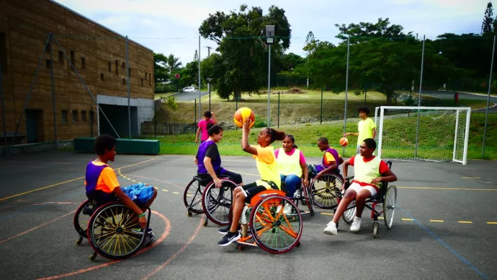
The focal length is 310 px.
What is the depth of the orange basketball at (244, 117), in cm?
393.2
